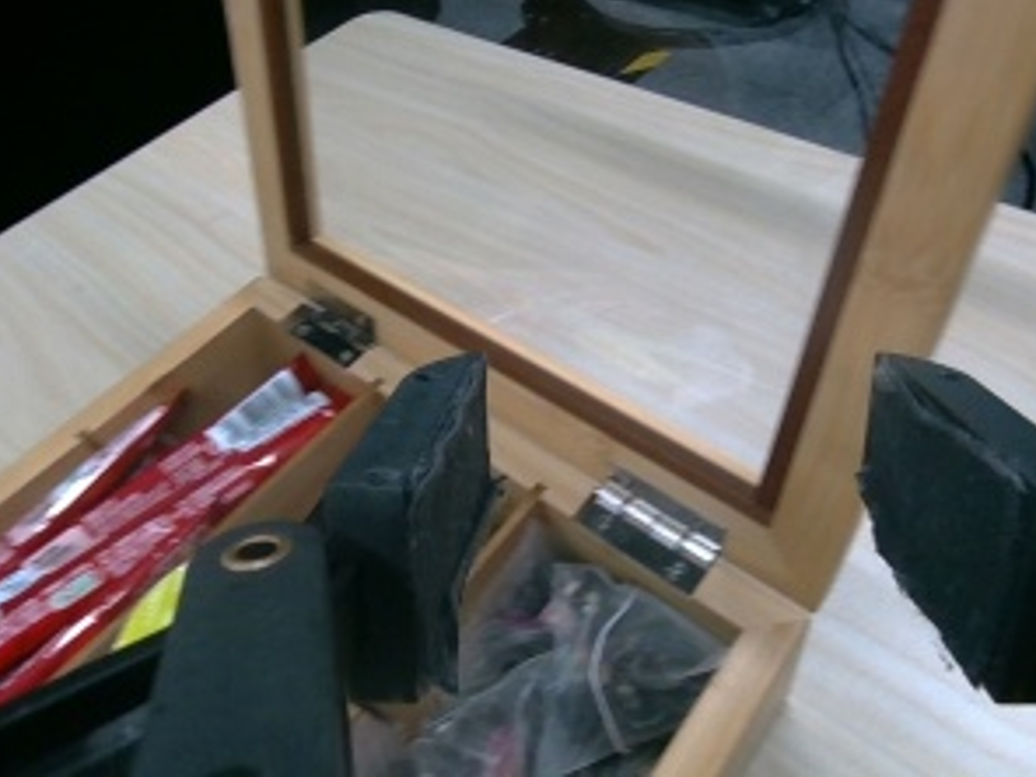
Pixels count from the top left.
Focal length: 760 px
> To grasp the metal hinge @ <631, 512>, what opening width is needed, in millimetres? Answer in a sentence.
The metal hinge @ <631, 512> is approximately 18 millimetres in width.
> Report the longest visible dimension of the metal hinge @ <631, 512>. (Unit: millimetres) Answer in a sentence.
At full length, the metal hinge @ <631, 512> measures close to 38 millimetres.
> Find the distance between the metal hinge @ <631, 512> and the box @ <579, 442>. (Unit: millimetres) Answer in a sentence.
The straight-line distance between the metal hinge @ <631, 512> and the box @ <579, 442> is 24 millimetres.
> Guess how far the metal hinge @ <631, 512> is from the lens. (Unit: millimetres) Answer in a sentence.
Along the camera's viewing axis, the metal hinge @ <631, 512> is 209 millimetres out.
